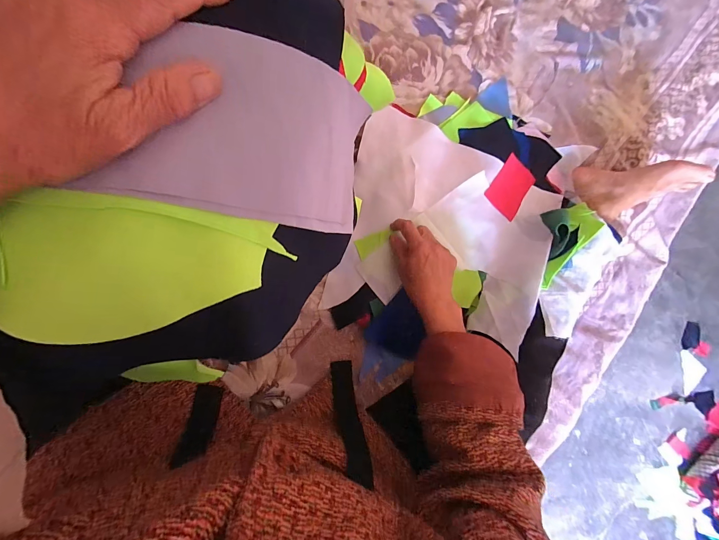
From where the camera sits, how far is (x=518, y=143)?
54.1 centimetres

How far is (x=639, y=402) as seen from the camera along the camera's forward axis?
115.6cm

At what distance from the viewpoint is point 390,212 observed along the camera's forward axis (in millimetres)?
477

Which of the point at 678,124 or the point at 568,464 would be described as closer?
the point at 678,124

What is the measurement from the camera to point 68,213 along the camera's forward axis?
0.162m

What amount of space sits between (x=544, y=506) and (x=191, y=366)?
137.6 centimetres

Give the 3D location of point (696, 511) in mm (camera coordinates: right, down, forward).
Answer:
(1148, 820, 1082)

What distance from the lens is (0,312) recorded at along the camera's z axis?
0.168m

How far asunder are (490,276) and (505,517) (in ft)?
1.027

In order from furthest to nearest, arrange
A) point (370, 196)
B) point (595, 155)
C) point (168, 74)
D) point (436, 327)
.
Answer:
point (595, 155), point (370, 196), point (436, 327), point (168, 74)

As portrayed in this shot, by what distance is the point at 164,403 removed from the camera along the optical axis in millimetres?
369

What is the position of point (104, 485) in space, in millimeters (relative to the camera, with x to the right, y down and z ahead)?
(-255, 216, 318)

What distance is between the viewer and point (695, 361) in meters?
1.183

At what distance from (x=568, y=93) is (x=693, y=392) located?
4.285 ft

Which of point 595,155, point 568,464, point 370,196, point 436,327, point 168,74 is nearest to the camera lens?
point 168,74

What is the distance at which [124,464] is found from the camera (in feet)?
1.088

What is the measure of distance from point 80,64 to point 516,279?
0.505m

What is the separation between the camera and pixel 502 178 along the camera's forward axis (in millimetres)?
516

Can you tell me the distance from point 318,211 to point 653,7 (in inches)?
32.59

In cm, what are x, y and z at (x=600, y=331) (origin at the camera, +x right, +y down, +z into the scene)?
(42.2, 10.7, 55.6)

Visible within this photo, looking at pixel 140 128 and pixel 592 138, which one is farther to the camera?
pixel 592 138

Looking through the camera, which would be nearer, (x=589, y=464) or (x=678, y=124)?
(x=678, y=124)

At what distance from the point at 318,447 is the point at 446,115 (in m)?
0.527
